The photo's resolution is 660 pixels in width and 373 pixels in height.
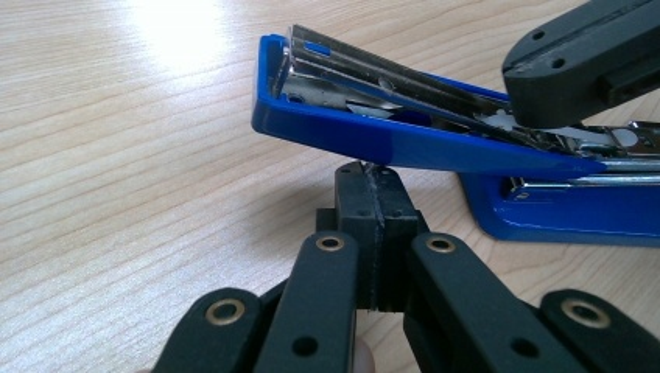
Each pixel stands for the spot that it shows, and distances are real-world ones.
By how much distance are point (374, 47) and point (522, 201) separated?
104 mm

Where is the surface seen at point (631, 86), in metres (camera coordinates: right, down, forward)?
(0.071, -0.024, 0.079)

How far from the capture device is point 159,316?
0.091 meters

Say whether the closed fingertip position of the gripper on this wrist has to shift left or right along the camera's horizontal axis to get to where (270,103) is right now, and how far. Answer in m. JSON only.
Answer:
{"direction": "left", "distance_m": 0.022}

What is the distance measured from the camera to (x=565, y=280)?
0.122 m

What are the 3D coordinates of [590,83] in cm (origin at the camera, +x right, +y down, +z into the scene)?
(6.3, -2.5, 8.1)

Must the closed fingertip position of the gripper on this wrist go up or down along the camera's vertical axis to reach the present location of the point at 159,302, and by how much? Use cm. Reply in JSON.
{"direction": "down", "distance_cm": 3.0}

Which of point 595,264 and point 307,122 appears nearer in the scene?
point 307,122

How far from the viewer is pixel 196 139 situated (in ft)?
0.406

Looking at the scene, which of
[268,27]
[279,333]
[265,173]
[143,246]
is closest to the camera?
[279,333]

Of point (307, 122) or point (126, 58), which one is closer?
point (307, 122)

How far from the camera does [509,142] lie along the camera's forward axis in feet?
0.340

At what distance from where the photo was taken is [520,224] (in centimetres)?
11.8

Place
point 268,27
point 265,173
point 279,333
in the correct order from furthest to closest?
1. point 268,27
2. point 265,173
3. point 279,333

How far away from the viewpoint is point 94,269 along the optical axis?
0.094 meters

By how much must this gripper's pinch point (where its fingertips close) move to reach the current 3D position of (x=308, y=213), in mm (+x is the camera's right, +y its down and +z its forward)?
(-17, 7, 5)

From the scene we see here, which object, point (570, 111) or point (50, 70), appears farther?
point (50, 70)

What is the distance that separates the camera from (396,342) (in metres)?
0.100

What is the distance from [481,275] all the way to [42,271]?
110mm

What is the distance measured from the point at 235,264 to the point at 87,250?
0.042 metres

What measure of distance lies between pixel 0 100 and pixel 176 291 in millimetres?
95

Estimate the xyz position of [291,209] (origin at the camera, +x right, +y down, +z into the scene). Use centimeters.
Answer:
(-1.3, 0.8, 11.6)

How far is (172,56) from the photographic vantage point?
0.143 m

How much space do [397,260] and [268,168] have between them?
7.2cm

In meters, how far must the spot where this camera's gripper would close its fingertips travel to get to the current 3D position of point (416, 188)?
0.030

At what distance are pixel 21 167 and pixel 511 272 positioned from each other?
166mm

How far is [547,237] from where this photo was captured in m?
0.123
